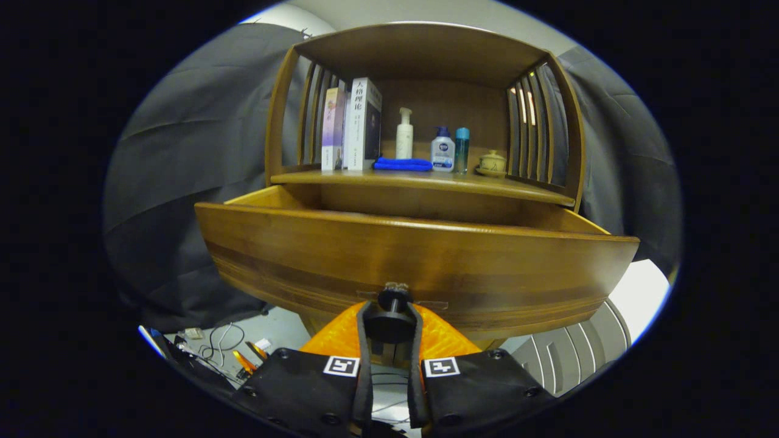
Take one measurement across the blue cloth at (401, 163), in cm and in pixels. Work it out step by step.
True span ≈ 13.2 cm
Edge pixels: (374, 163), (431, 165)
Apparent span = √((431 − 374)² + (165 − 163)²) = 57 px
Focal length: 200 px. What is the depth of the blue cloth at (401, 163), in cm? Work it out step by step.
Depth = focal length × true span ÷ apparent span = 200 × 13.2 ÷ 57 = 46.3 cm
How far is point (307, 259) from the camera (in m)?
0.17
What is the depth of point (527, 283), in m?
0.14
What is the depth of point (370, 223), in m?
0.14
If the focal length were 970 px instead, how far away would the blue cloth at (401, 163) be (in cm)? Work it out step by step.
Depth = focal length × true span ÷ apparent span = 970 × 13.2 ÷ 57 = 224.6 cm
